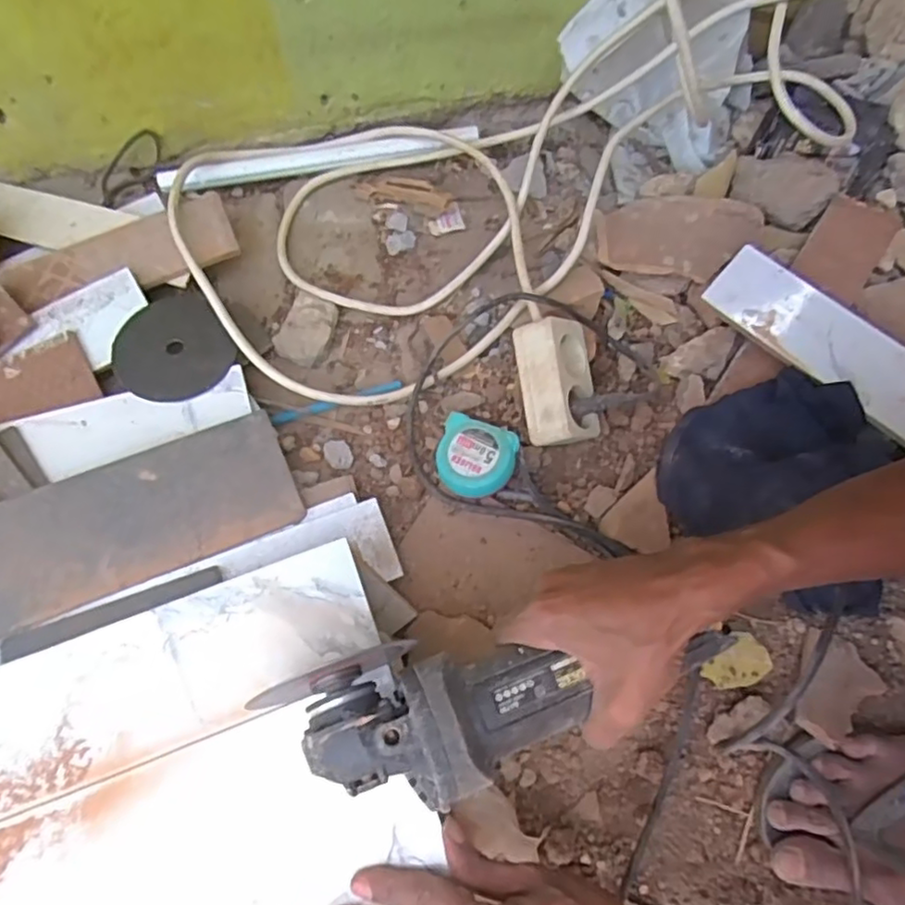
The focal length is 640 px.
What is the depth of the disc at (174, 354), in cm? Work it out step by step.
Edge pixels: (119, 385), (219, 321)
True span ≈ 10.5 cm
Span in pixels = √((219 − 119)² + (385 − 321)²) = 119 px
Distance = focal length × true span ÷ span in pixels = 640 × 10.5 ÷ 119 = 56.5 cm
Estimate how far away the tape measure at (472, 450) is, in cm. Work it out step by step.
Edge pixels: (437, 445), (514, 472)
True span ≈ 7.1 cm
Span in pixels = √((514 − 437)² + (472 − 445)²) = 82 px
Distance = focal length × true span ÷ span in pixels = 640 × 7.1 ÷ 82 = 55.4 cm
